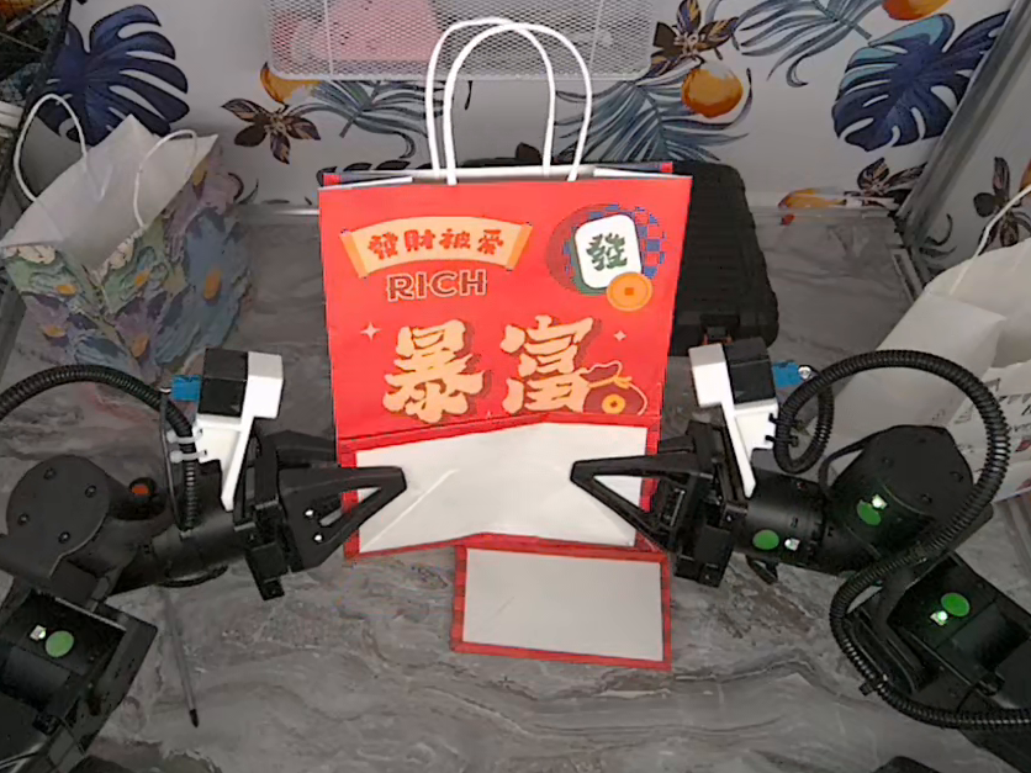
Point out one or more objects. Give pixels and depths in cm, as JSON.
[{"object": "orange handled screwdriver", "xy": [170, 608], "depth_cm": 90.6}]
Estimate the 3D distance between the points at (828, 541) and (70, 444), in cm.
79.0
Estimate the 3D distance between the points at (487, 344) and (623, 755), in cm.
47.0
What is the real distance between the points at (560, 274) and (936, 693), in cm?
32.8
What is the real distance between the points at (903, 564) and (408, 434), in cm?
30.0
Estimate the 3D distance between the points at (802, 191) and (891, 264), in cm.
14.9
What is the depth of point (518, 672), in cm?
86.7
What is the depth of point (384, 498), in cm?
57.7
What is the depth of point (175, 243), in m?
0.93
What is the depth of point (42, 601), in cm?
56.2
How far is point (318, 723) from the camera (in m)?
0.84
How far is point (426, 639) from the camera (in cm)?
88.8
